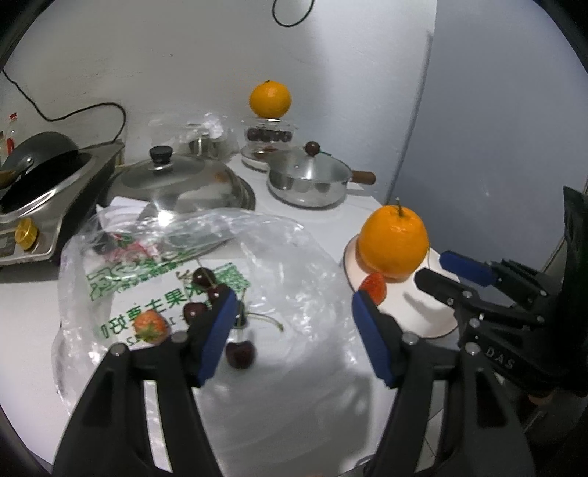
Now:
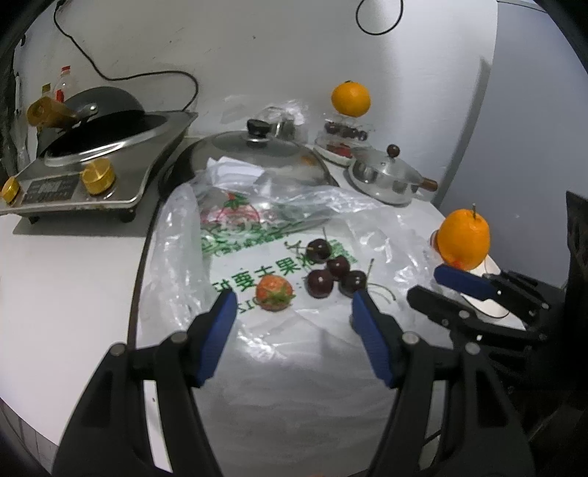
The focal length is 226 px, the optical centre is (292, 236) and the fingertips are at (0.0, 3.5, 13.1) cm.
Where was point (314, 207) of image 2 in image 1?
[197, 234]
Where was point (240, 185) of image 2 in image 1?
[125, 224]
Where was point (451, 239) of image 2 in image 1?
[369, 246]
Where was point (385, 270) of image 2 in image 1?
[277, 294]
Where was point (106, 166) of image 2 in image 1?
[28, 225]
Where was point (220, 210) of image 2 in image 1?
[117, 249]
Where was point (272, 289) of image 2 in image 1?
[141, 327]
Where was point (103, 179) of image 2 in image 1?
[28, 237]
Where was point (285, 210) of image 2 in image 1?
[176, 240]
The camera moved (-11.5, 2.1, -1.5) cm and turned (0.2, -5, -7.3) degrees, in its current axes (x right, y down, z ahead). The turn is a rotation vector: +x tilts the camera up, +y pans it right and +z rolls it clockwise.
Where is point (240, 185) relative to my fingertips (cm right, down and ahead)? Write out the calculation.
In image 1: (125, 224)
Lens distortion: too large to triangulate
Estimated depth ≈ 24.0 cm
Right of the camera ≈ -5.8 cm
Down from the camera ≈ -5.7 cm
From the fingertips = (right, down, depth) - fingertips = (-5.8, -5.7, 24.0) - (0.0, 3.5, 13.1) = (-5.8, -9.2, 10.9) cm
If I closed now, would that point be between the fingertips? no
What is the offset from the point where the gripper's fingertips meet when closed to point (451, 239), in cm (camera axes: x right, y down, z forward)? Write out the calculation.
In image 1: (369, 246)
Lens distortion: too large to triangulate
Estimated depth ≈ 26.5 cm
Right of the camera ≈ 22.6 cm
Down from the camera ≈ 0.4 cm
From the fingertips = (right, down, depth) - fingertips = (22.6, 0.4, 26.5) - (0.0, 3.5, 13.1) = (22.6, -3.1, 13.4) cm
If I closed now, would that point be between the fingertips? no
